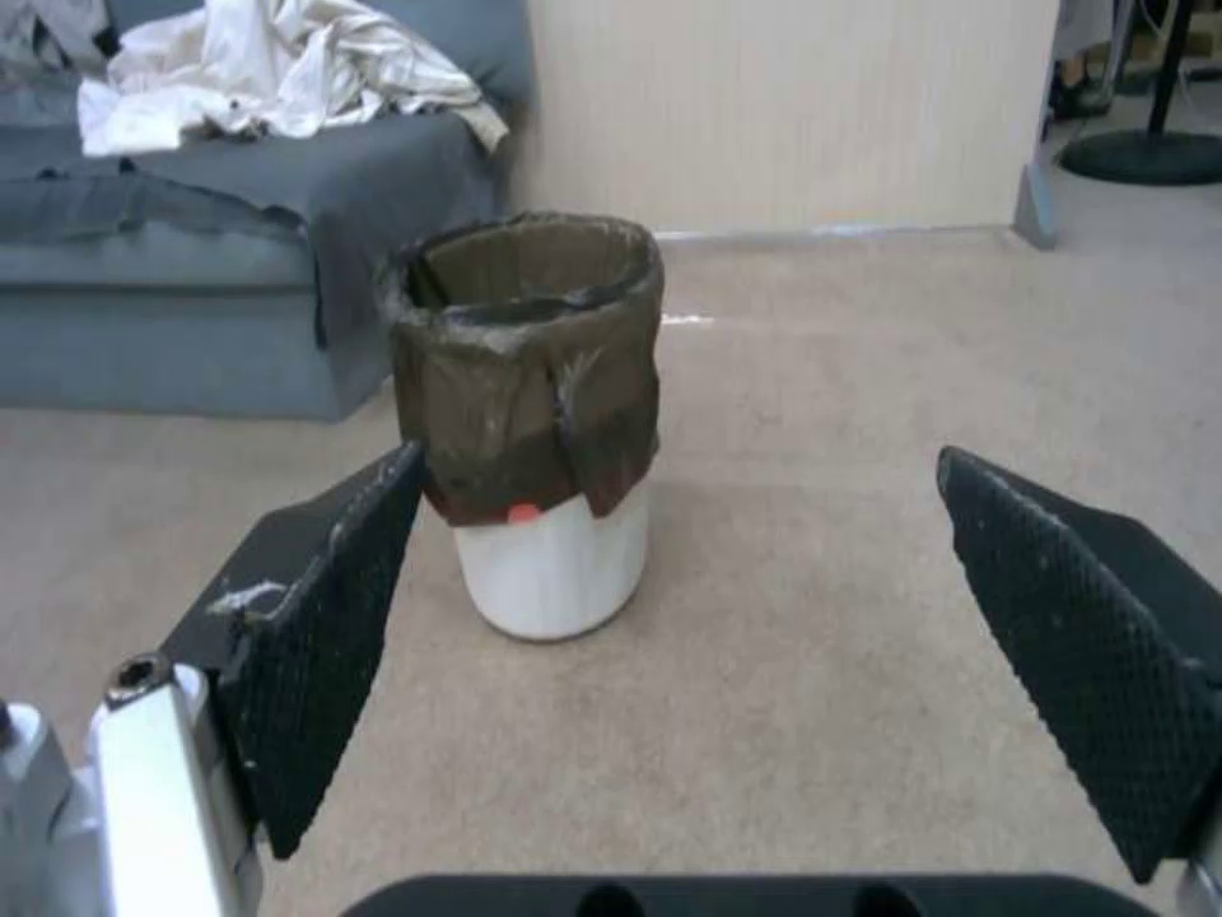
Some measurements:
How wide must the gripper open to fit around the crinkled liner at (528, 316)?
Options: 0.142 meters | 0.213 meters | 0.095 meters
0.213 meters
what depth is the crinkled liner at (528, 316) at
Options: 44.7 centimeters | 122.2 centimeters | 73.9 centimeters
44.7 centimeters
